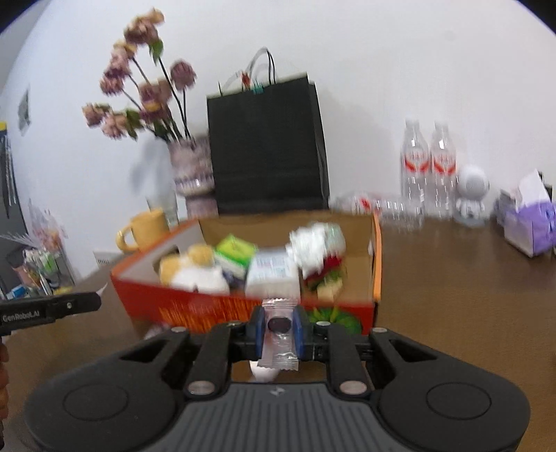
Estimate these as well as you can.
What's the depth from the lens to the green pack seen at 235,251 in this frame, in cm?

36.2 centimetres

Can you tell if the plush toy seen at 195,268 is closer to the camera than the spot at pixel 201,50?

yep

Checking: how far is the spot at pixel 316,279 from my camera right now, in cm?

31.8 centimetres

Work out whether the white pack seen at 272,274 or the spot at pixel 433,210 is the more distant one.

the spot at pixel 433,210

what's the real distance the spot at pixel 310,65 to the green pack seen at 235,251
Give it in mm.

488 millimetres

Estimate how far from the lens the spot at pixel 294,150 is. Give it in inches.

19.8 inches

